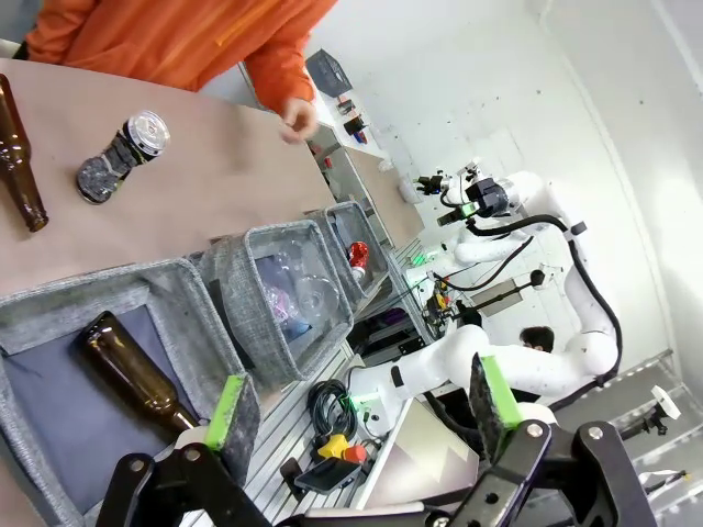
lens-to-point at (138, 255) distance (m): 0.46
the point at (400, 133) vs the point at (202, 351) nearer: point at (202, 351)
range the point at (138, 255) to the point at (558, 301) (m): 3.48
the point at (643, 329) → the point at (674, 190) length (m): 1.59
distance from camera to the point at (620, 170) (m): 2.77
